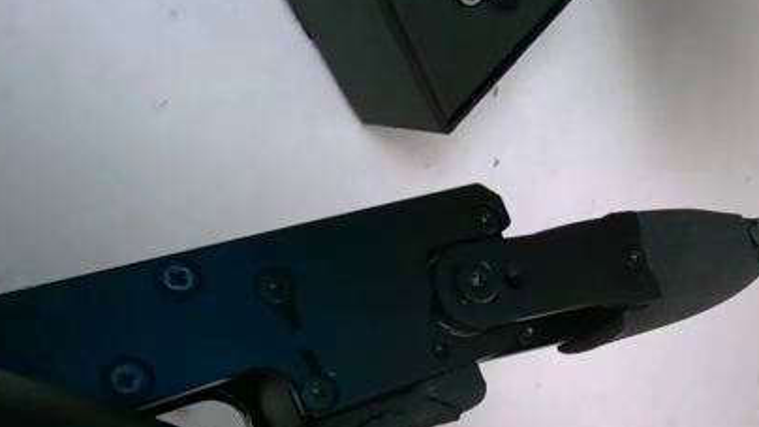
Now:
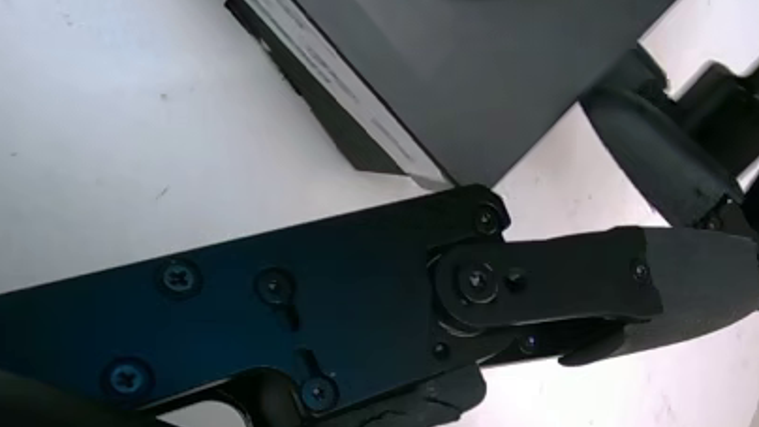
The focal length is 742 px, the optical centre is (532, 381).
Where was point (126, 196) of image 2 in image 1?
[124, 106]
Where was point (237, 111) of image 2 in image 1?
[247, 45]
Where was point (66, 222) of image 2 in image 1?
[60, 120]
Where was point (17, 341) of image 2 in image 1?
on the gripper
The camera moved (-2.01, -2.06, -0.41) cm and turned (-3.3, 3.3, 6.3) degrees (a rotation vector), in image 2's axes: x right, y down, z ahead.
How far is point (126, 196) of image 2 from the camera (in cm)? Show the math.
In image 1: (124, 106)
Lens distortion: small
With the camera's turn undone = (124, 106) rotated by (3.3, -3.3, -6.3) degrees = (24, 97)
Shift in x = 24 - 126 = -102 px
Pixels from centre = 24 - 532 = -508 px
Depth = (focal length × move right - pixels from centre × move ahead) / shift = (742 × (-2.01) - (-508) × (-0.41)) / (-102) = (-1491.42 - 208.28) / (-102) = -1699.7 / (-102) = 16.7 cm
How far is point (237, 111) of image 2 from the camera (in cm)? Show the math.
In image 1: (247, 45)
Lens distortion: small
With the camera's turn undone = (247, 45) rotated by (3.3, -3.3, -6.3) degrees = (148, 20)
Shift in y = 20 - 111 = -91 px
Pixels from centre = 20 - 381 = -361 px
Depth = (focal length × move down - pixels from centre × move ahead) / shift = (742 × (-2.06) - (-361) × (-0.41)) / (-91) = (-1528.52 - 148.01) / (-91) = -1676.53 / (-91) = 18.4 cm
